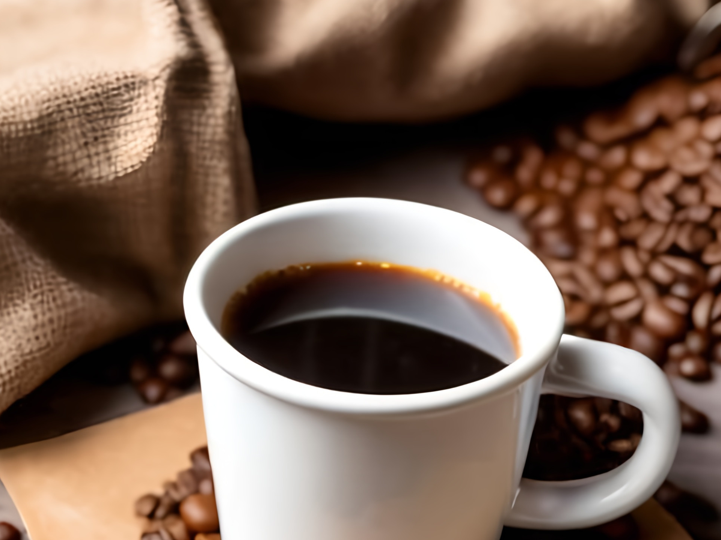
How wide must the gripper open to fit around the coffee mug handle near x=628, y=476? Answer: Best guess: 1.4 in.
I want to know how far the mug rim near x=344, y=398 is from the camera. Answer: I'd estimate 13.5 in.
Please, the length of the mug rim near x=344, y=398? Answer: It measures roughly 3.1 in.
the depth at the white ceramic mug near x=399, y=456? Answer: Somewhere near 13.9 in.
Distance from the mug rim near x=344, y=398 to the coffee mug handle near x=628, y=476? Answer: Close to 3.7 in.
